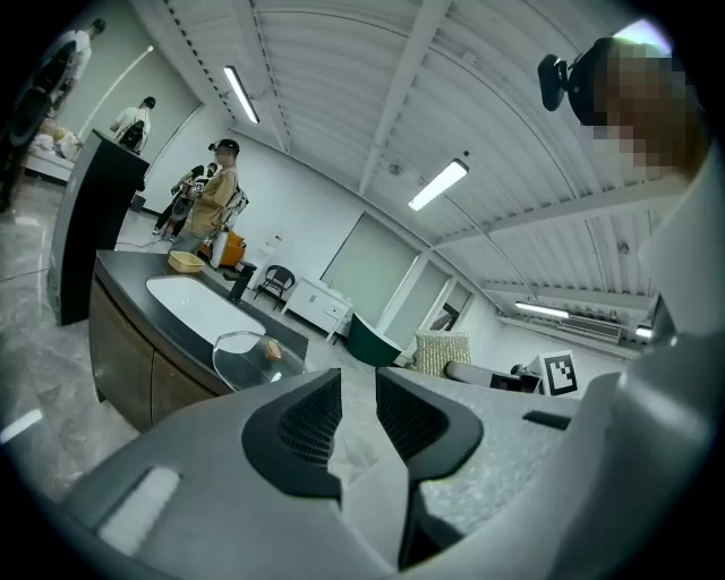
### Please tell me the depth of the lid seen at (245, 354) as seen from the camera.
approximately 0.43 m

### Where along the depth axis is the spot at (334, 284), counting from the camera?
approximately 3.61 m

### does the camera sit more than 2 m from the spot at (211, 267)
yes

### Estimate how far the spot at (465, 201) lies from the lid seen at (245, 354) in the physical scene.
approximately 2.87 m

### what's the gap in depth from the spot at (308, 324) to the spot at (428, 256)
approximately 0.64 m

